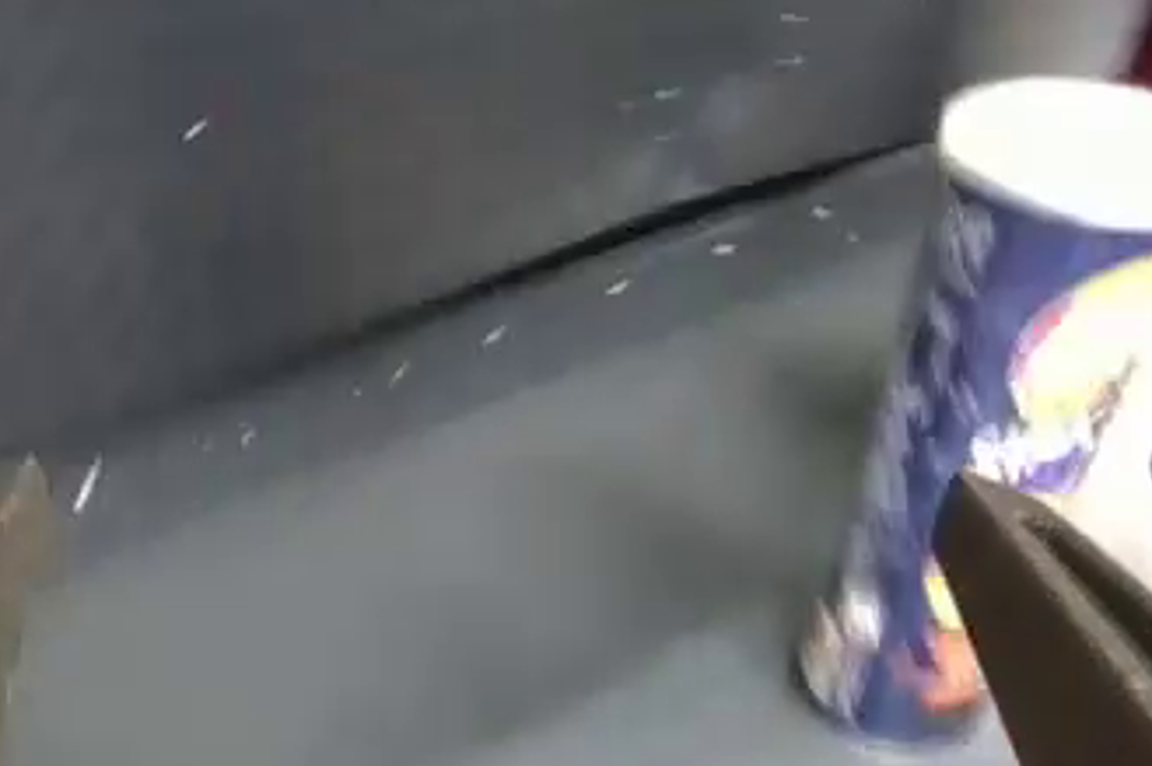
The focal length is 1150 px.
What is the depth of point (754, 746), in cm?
39.2
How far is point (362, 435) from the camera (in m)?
0.51
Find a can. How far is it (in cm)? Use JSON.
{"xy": [1097, 169], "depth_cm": 25.9}
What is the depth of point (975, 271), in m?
0.27
